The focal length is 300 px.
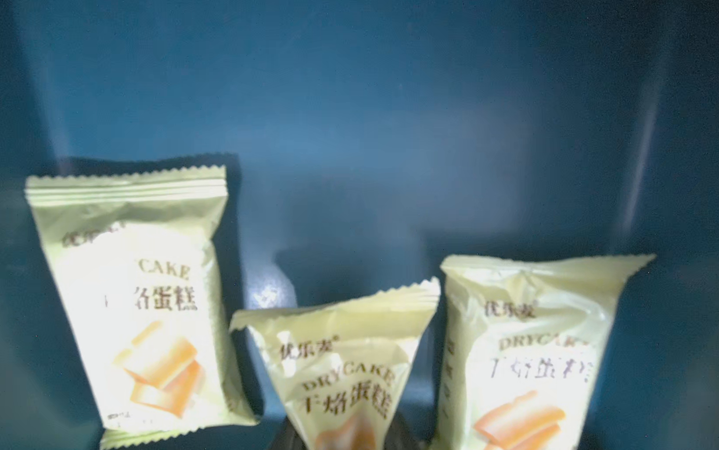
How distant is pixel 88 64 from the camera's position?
0.310ft

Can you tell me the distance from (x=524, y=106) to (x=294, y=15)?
8.3 cm

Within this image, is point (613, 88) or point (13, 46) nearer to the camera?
point (13, 46)

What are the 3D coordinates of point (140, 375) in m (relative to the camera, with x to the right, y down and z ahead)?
(-0.082, 0.052, 0.103)

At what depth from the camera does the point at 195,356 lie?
10.3 centimetres

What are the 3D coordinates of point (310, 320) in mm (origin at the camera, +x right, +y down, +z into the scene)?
(-14, 25, 82)

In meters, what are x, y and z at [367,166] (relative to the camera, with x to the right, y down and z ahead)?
(0.002, -0.019, 0.107)

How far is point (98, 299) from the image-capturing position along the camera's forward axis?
9.5 centimetres

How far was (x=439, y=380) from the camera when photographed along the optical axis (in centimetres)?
13.2

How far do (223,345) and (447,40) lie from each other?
0.418 ft

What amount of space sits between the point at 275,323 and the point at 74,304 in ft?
0.244

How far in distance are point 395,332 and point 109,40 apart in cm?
12.3

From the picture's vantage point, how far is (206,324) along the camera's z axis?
0.333ft

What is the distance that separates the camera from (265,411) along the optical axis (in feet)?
0.423

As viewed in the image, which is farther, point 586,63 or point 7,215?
point 586,63

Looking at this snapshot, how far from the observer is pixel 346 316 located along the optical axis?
0.083 meters

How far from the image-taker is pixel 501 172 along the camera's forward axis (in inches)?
4.40

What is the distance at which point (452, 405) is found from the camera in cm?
12.2

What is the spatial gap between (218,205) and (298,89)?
0.149 feet

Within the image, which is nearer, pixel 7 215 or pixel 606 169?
pixel 7 215

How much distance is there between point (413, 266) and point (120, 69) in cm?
11.9
